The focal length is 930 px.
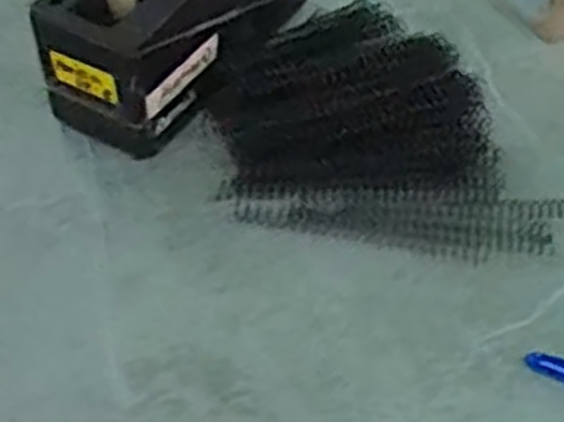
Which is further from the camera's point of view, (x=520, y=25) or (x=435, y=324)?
(x=520, y=25)

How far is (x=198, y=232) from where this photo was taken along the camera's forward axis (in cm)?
57.1

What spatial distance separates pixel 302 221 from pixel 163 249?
86 millimetres

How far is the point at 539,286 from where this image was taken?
0.54 metres

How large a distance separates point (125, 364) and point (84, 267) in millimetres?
73

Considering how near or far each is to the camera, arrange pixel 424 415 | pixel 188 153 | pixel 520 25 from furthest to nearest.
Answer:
1. pixel 520 25
2. pixel 188 153
3. pixel 424 415

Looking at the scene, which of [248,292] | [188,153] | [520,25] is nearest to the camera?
[248,292]

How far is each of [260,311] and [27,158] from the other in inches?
7.76

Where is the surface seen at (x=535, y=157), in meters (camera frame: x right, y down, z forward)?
(0.165, -0.035, 0.597)

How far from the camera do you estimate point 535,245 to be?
55.7 centimetres

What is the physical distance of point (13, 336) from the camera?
534 mm

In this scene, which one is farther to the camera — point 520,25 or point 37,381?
point 520,25

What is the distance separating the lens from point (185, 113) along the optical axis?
2.012 feet

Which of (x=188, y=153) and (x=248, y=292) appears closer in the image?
(x=248, y=292)

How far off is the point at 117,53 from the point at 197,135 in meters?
0.07

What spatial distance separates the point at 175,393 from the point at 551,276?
22.6cm

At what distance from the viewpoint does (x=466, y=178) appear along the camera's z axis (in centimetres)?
58.8

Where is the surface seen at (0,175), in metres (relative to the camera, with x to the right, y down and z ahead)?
(-0.176, -0.023, 0.606)

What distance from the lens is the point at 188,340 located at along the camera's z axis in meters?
0.53

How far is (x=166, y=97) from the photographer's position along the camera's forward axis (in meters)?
0.59

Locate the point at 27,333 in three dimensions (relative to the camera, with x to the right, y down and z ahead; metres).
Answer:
(-0.140, 0.068, 0.534)

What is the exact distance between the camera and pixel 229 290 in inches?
21.57

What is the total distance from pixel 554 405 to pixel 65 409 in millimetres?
258
